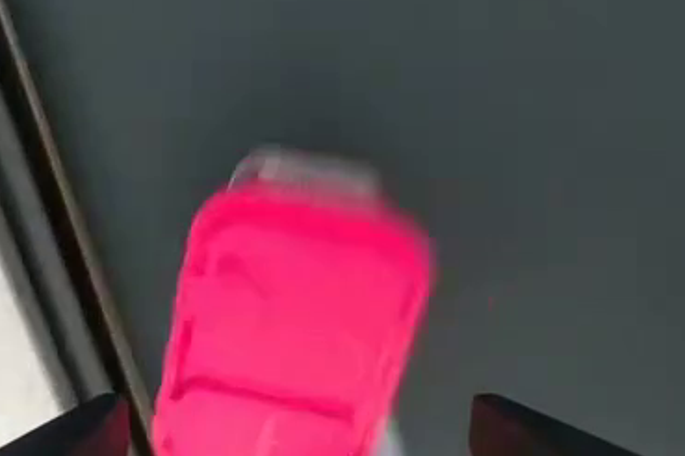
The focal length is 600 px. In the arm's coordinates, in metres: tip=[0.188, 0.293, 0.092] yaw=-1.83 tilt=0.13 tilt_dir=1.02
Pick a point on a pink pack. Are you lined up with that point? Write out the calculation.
Pink pack: at (290, 342)
Spot straight below the gripper: (313, 384)
Error right in the image: about -0.005 m
Error up in the image: about 0.009 m
Image right, in the arm's axes = (cos(yaw), sin(yaw)) = (cos(-1.83), sin(-1.83)) = (-0.256, -0.967)
Image up, in the arm's axes = (-sin(yaw), cos(yaw)) = (0.967, -0.256)
Move = error right * image right + error up * image up = -0.005 * (-0.256, -0.967) + 0.009 * (0.967, -0.256) = (0.010, 0.003) m
New position = tip + move = (0.188, 0.293) + (0.010, 0.003) = (0.198, 0.296) m
Distance to move = sqrt(0.010^2 + 0.003^2) = 0.010 m
Lined up (within 0.02 m)? 0.010 < 0.02, so yes
